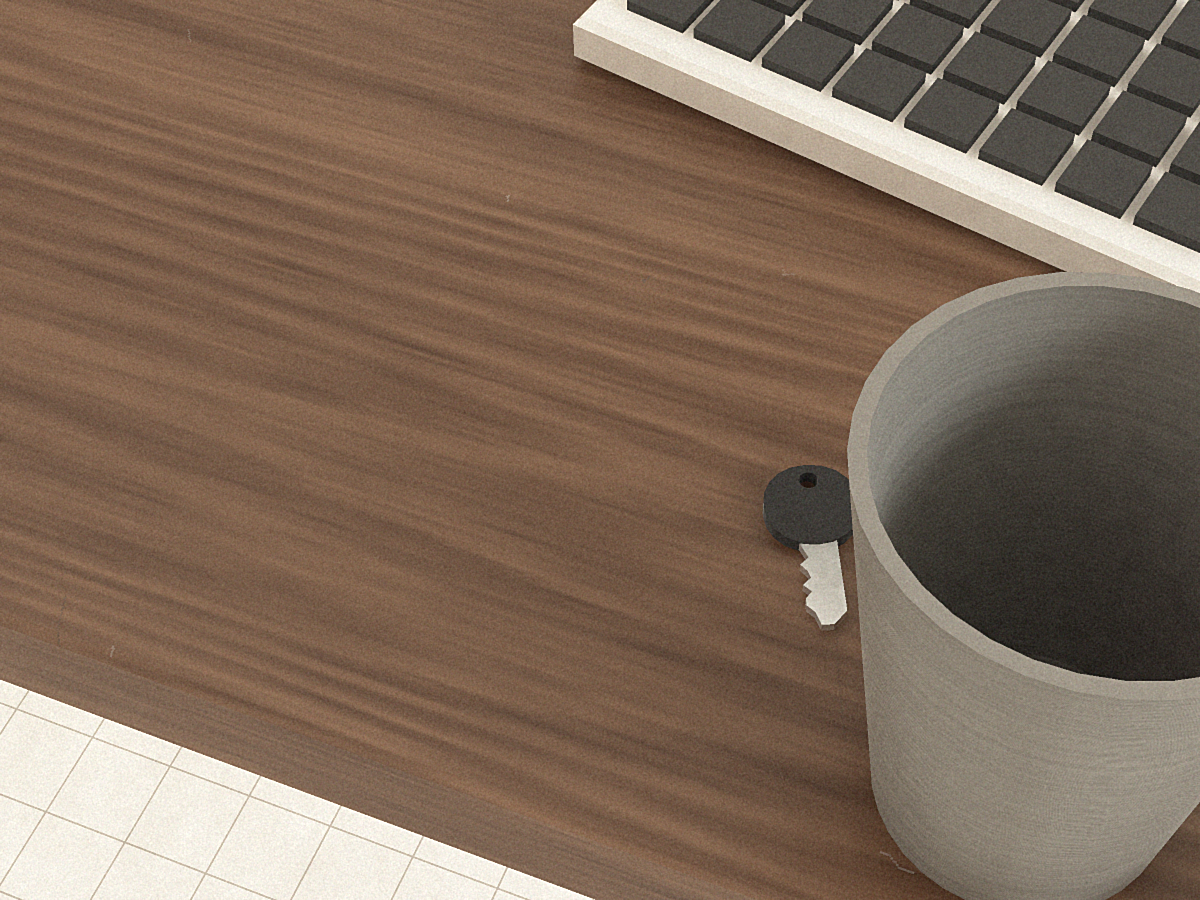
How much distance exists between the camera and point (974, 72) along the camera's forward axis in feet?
1.556

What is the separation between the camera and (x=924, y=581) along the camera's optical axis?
0.368m

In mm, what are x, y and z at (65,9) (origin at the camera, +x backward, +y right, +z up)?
(-519, -137, 113)

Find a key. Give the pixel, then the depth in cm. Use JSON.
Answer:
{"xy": [813, 533], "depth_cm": 41.3}

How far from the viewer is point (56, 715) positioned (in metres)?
1.351

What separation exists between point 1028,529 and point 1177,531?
0.027 m

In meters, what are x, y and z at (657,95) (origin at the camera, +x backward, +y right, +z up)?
(-0.496, 0.014, 0.086)

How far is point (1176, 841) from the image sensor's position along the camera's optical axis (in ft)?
1.226

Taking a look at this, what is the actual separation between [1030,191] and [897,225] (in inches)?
1.24

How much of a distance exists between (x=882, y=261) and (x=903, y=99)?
0.129ft

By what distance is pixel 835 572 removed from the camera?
16.05 inches

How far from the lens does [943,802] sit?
1.108ft

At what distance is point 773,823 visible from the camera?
377 millimetres

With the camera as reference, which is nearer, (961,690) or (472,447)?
(961,690)

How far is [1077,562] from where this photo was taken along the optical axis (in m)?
0.373

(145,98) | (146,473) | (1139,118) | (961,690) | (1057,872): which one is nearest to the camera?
(961,690)

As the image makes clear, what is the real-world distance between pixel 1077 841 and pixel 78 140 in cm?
29.3

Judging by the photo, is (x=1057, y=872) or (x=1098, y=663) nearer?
(x=1057, y=872)
